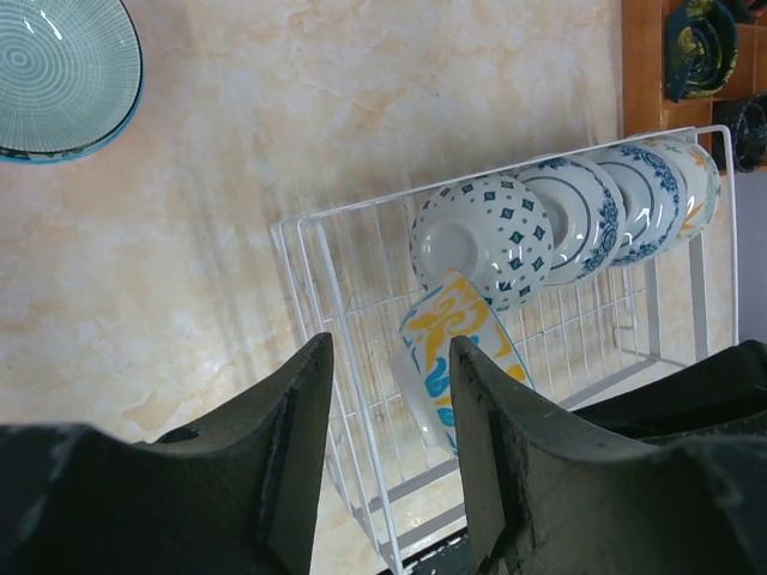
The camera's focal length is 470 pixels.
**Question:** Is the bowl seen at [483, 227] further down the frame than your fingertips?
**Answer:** no

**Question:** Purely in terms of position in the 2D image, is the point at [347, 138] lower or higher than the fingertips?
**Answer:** higher

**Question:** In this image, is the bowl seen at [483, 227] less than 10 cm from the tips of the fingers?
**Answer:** no

